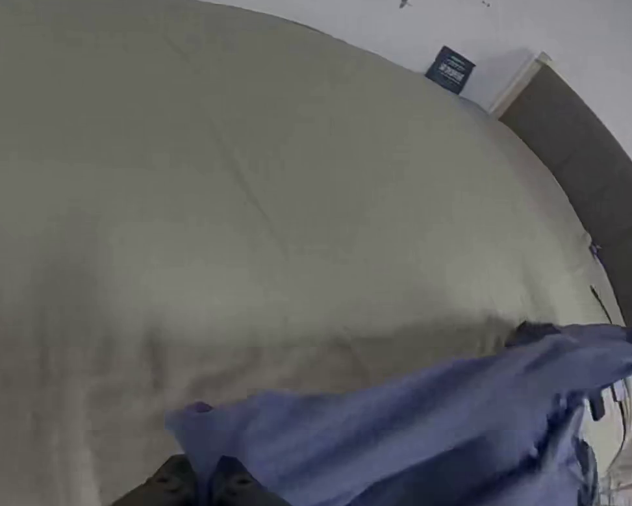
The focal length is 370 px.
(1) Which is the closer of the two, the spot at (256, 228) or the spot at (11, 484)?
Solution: spot at (11, 484)
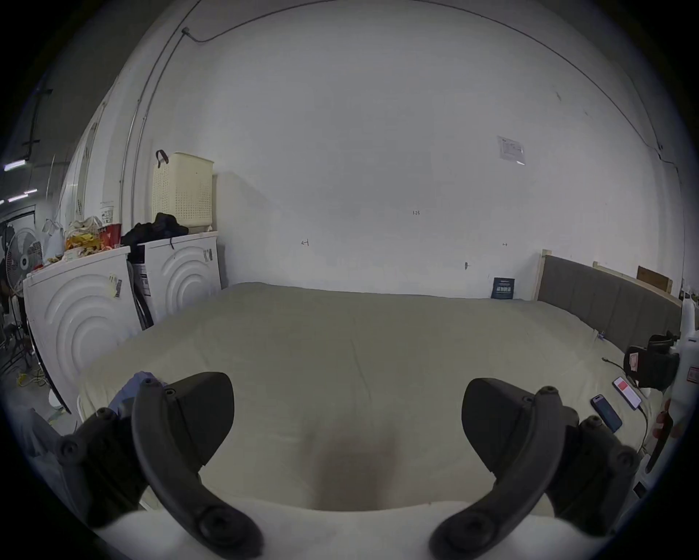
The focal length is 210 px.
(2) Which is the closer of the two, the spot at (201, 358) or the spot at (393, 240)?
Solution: spot at (201, 358)
